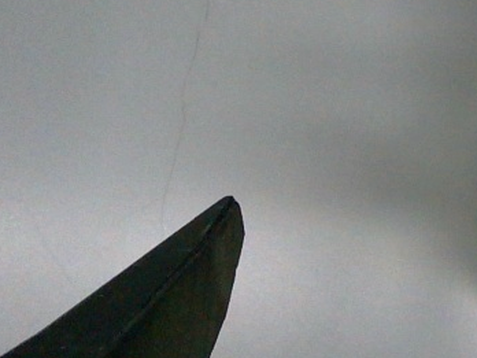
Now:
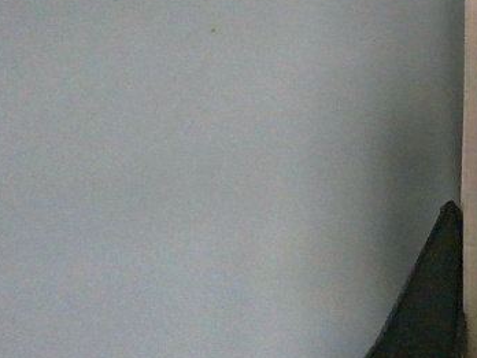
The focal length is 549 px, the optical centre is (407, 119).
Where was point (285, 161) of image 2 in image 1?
[308, 124]
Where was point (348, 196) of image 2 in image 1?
[364, 159]
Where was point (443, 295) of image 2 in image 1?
on the gripper
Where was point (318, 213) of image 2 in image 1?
[336, 172]
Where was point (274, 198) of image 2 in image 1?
[297, 157]
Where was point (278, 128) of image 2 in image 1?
[302, 94]
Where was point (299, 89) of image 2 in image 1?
[322, 60]
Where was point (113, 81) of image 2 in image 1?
[148, 44]
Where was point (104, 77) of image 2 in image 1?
[140, 40]
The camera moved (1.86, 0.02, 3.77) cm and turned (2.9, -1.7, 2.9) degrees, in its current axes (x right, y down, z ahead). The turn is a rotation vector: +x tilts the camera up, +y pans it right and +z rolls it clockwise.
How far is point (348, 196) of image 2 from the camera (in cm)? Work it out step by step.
In image 1: (364, 159)
Lens distortion: small
Without the rotation = (364, 159) rotated by (-2.9, 1.7, -2.9) degrees = (383, 189)
Disparity in x = 383 - 348 = 35 px
Pixels from centre = 383 - 407 = -24 px
Depth = (focal length * move right - pixels from centre * move ahead) / disparity = (549 * 1.86 - (-24) * 3.77) / 35 = (1021.14 - (-90.48)) / 35 = 1111.62 / 35 = 31.8 cm
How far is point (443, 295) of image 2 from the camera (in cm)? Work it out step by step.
In image 1: it moves with the camera, so can't triangulate
Estimated depth ~ 7.3 cm
